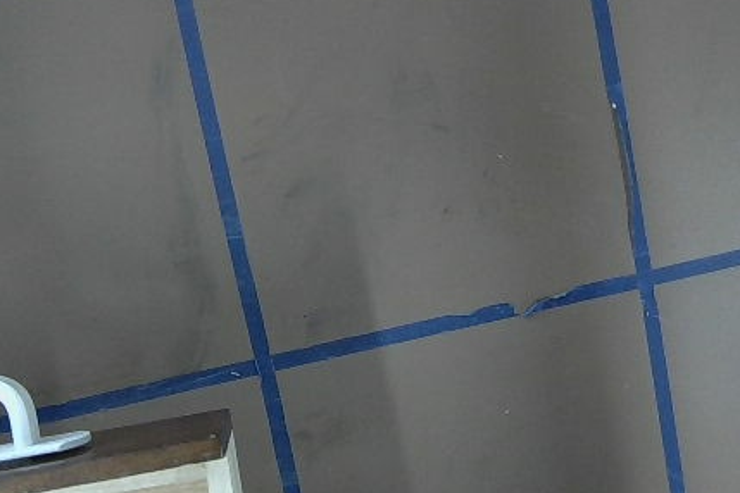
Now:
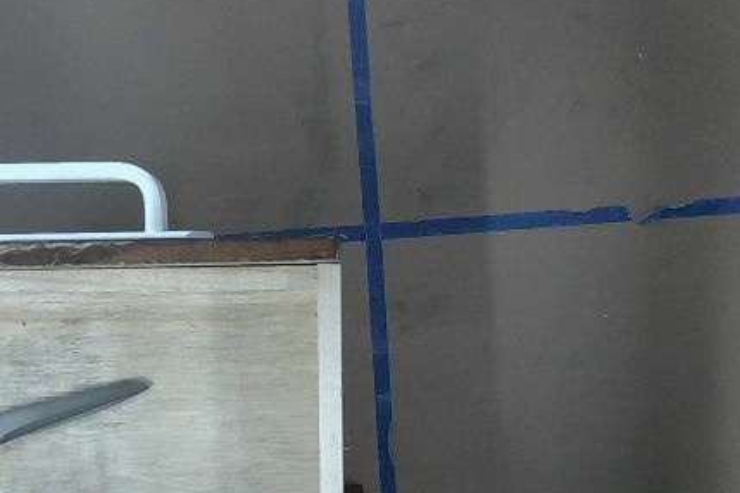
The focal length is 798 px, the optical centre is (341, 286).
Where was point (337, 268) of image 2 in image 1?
[223, 460]
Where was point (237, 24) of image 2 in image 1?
[93, 176]
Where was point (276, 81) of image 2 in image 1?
[143, 228]
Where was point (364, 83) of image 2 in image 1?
[234, 218]
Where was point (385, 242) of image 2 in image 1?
[279, 373]
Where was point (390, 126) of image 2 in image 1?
[266, 257]
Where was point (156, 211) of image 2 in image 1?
[22, 421]
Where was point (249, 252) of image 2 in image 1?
[127, 464]
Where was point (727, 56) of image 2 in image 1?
[582, 146]
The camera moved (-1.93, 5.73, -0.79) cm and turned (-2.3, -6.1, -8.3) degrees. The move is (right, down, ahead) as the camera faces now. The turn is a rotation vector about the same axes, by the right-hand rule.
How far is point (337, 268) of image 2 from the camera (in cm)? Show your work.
Same point in image 1: (223, 460)
Lens distortion: small
Corrected for the turn = (223, 460) rotated by (2.3, 6.1, 8.3) degrees = (288, 413)
Shift in y = 413 − 268 = 145 px
Pixels from centre = 413 − 286 = 127 px
Depth = (focal length × move down − pixels from centre × move ahead) ÷ shift = (798 × 5.73 − 127 × (-0.79)) ÷ 145 = (4572.54 − (-100.33)) ÷ 145 = 4672.87 ÷ 145 = 32.2 cm
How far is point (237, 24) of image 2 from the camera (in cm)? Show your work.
Same point in image 1: (93, 176)
Lens distortion: small
Corrected for the turn = (93, 176) rotated by (2.3, 6.1, 8.3) degrees = (202, 118)
Shift in y = 118 − 24 = 94 px
Pixels from centre = 118 − 286 = -168 px
Depth = (focal length × move down − pixels from centre × move ahead) ÷ shift = (798 × 5.73 − (-168) × (-0.79)) ÷ 94 = (4572.54 − 132.72) ÷ 94 = 4439.82 ÷ 94 = 47.2 cm
